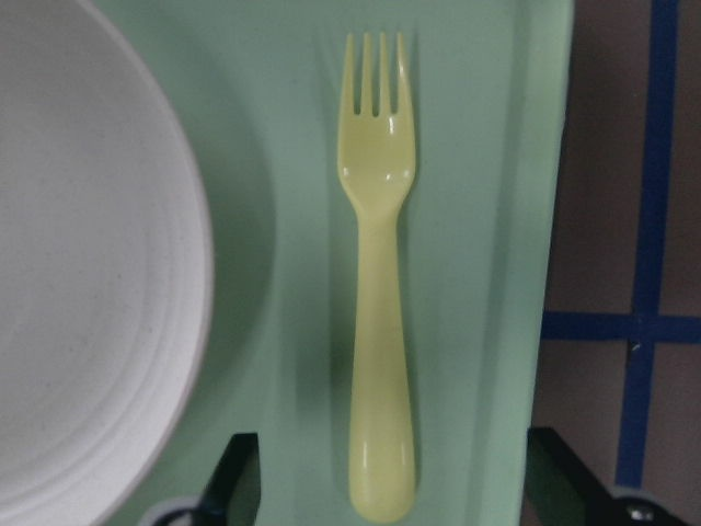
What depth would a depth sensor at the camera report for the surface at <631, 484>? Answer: 17.7 cm
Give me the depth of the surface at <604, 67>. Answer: 17.2 cm
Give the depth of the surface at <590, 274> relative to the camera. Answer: 17.4 cm
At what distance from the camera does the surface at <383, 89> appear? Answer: 16.7 cm
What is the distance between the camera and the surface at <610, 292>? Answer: 17.5 cm
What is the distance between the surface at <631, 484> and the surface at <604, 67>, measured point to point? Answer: 14.4 cm
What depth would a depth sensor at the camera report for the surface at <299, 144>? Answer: 16.6 cm
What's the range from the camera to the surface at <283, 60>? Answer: 16.5 cm
